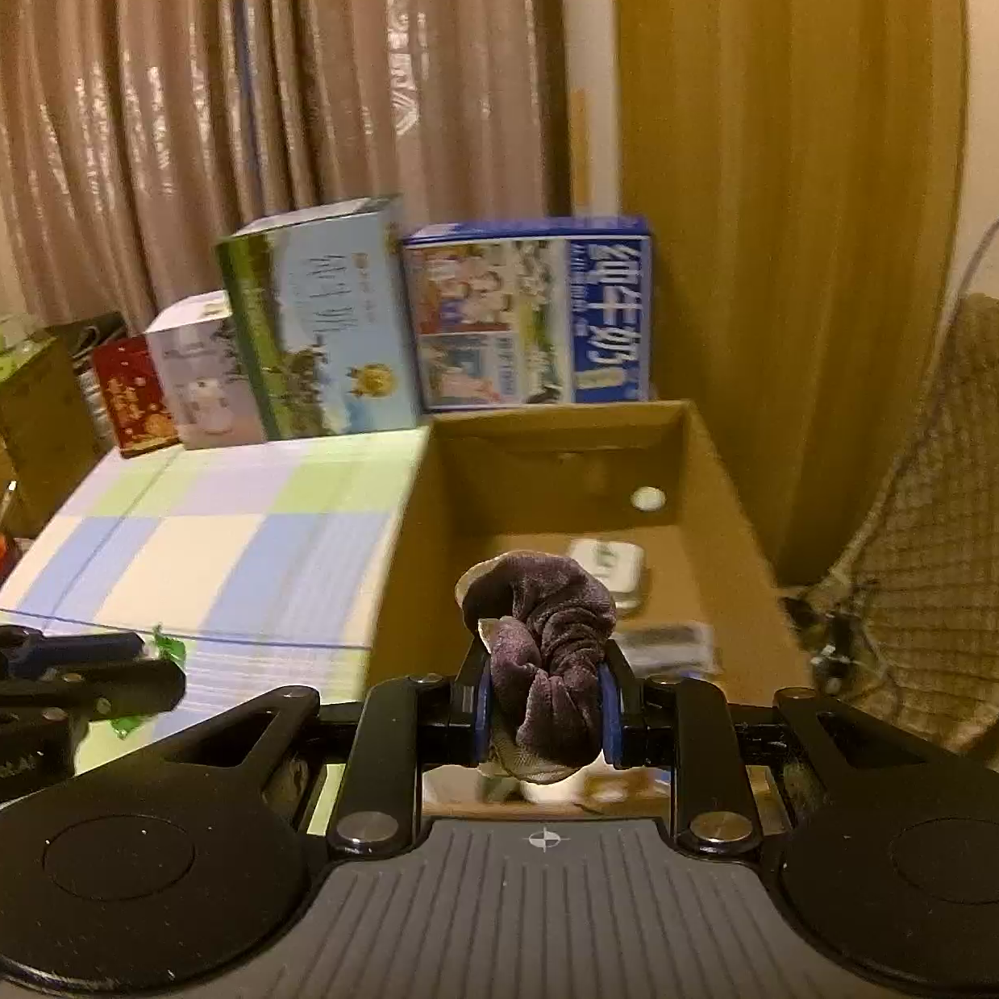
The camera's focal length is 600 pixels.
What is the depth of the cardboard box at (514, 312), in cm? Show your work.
Actual span ~ 27.7 cm
Opposite edges: (413, 318), (650, 306)
Span in pixels = sqrt((650 - 413)**2 + (318 - 306)**2) = 237 px
Distance from the camera = focal length * actual span / span in pixels = 600 * 27.7 / 237 = 70.1 cm
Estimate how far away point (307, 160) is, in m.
1.303
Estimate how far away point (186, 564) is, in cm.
55.2
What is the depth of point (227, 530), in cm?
59.5
